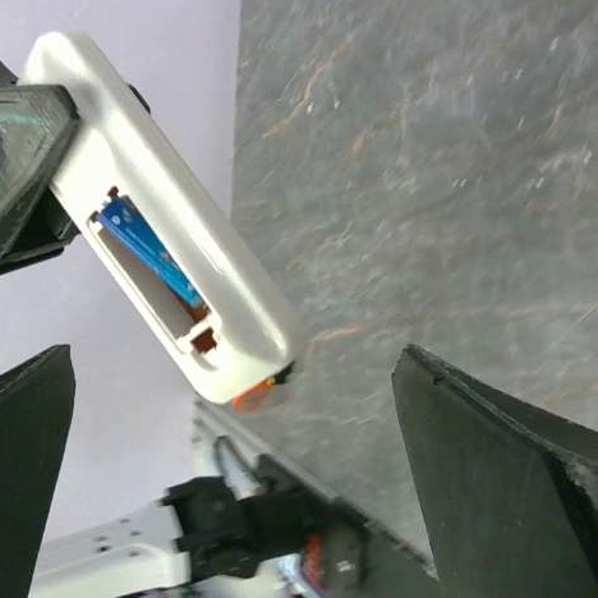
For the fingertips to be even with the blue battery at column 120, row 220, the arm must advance 1.9 inches.
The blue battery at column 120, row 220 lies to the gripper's left.
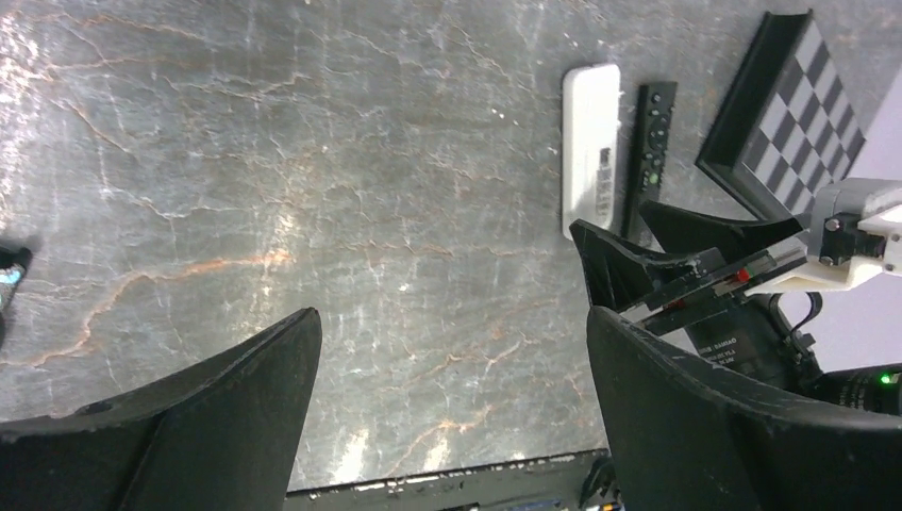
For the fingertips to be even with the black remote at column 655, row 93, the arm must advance 9.9 inches.
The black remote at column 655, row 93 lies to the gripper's right.
